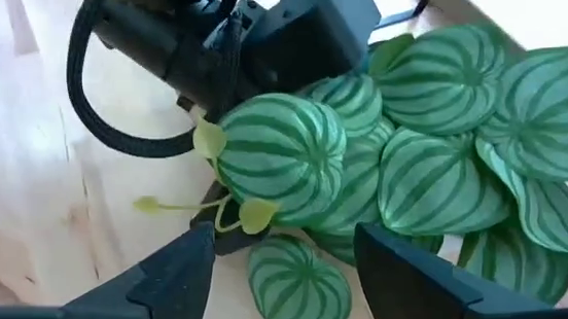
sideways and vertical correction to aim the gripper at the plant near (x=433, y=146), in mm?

Right: 71 millimetres, up: 16 millimetres.

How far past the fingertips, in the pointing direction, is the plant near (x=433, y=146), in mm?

58 millimetres.

